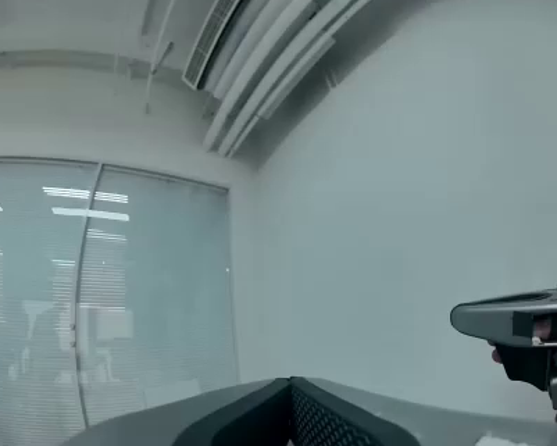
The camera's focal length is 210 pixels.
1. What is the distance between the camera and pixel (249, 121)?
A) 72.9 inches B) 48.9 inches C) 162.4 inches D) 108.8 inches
A)
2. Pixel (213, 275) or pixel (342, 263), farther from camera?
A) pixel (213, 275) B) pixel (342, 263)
A)
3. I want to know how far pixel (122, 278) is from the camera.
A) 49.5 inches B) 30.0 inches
A)
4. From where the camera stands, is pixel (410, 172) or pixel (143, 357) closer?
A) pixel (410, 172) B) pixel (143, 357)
A)
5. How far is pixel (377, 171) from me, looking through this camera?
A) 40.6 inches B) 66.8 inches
A)
